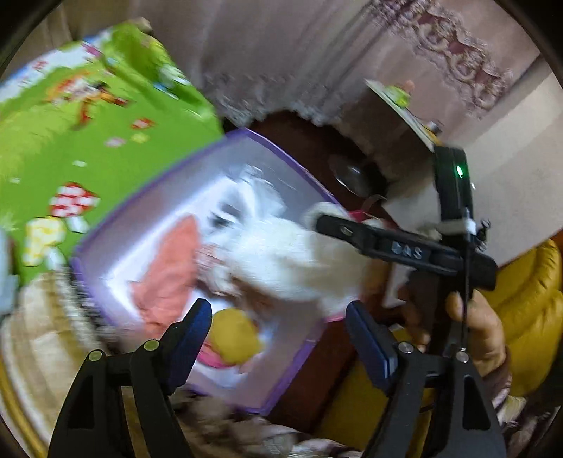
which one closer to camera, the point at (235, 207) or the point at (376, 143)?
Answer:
the point at (235, 207)
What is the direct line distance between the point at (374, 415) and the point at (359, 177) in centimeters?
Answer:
154.6 centimeters
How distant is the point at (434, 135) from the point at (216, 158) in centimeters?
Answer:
148.5 centimeters
